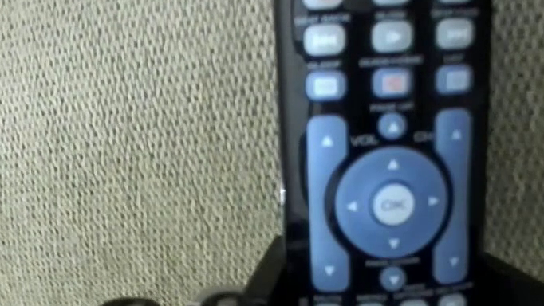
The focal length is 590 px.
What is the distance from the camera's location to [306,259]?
0.462 feet

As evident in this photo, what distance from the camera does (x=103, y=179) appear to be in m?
0.220

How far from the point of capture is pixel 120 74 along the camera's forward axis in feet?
0.694

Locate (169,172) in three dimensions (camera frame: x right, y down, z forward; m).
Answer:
(-0.037, 0.007, 0.210)

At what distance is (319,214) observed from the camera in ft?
0.455

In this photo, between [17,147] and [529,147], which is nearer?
[529,147]

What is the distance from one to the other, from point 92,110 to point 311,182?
11.2 centimetres

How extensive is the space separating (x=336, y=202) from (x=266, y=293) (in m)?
0.027

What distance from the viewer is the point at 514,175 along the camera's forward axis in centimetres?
16.9

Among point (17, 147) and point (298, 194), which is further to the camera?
point (17, 147)

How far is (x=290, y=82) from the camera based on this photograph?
138 millimetres

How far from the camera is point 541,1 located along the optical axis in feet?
0.525

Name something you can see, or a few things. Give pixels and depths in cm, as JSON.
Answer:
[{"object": "remote", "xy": [392, 219], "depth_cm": 13.7}]

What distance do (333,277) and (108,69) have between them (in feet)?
0.395

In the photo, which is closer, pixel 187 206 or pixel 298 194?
pixel 298 194

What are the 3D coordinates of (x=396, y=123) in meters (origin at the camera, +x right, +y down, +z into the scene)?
(0.029, -0.007, 0.136)

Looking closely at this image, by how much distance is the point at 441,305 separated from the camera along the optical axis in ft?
0.467

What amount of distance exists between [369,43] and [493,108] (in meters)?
0.054
